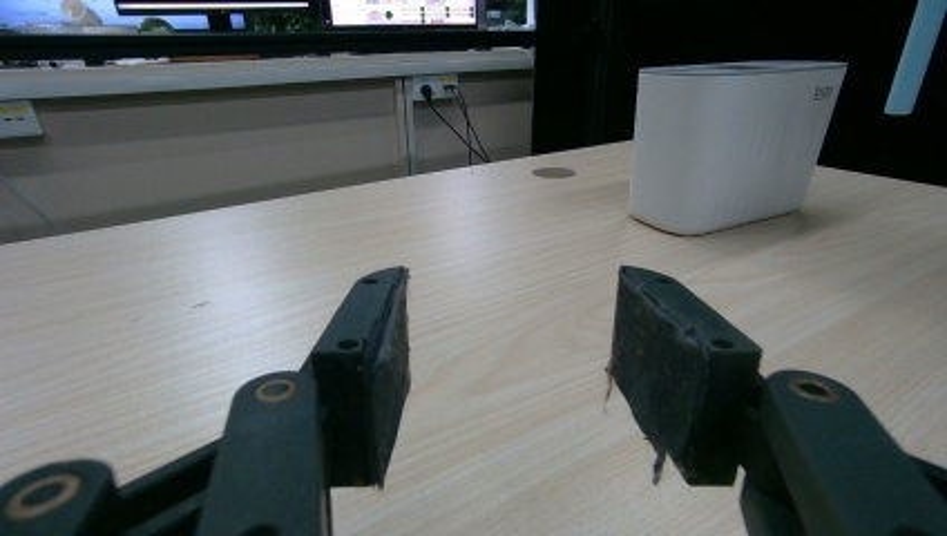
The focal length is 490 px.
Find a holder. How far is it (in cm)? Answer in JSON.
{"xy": [733, 144], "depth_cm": 32.7}
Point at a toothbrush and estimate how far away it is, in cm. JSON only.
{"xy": [919, 56], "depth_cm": 26.0}
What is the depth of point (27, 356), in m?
0.233
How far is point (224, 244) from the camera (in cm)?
35.8
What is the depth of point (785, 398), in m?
0.061
